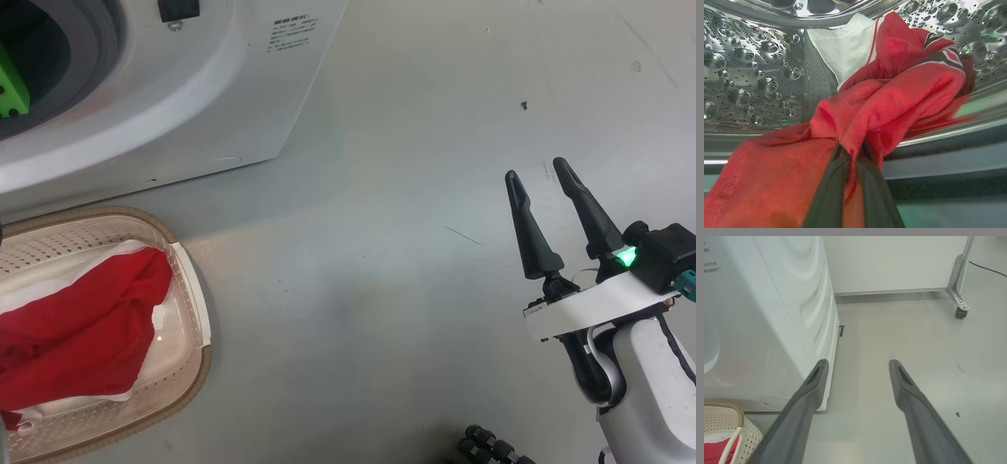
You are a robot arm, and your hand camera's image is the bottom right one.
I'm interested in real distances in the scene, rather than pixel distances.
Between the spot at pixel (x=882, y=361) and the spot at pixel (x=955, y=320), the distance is 45.8 centimeters.
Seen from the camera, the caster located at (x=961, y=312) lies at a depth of 76.0 centimeters.
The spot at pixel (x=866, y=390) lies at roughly 55.1 centimeters from the camera.
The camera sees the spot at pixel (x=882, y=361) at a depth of 64.1 centimeters.
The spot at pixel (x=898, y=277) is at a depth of 83.2 centimeters.
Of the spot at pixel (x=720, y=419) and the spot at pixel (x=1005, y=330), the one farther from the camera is the spot at pixel (x=1005, y=330).
